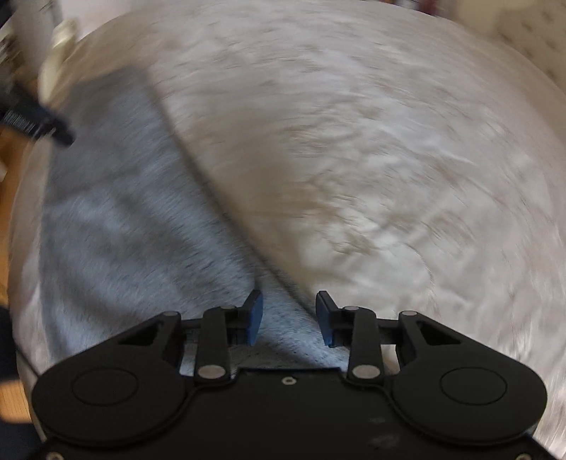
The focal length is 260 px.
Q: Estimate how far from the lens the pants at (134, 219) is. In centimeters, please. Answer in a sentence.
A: Looking through the camera, the pants at (134, 219) is about 24.8 centimeters away.
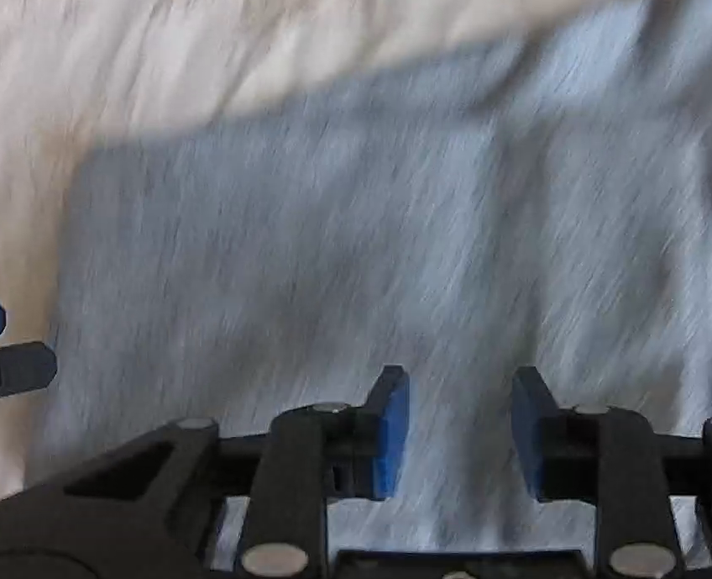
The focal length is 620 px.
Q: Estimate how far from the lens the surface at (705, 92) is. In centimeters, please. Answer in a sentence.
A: Looking through the camera, the surface at (705, 92) is about 24.2 centimeters away.
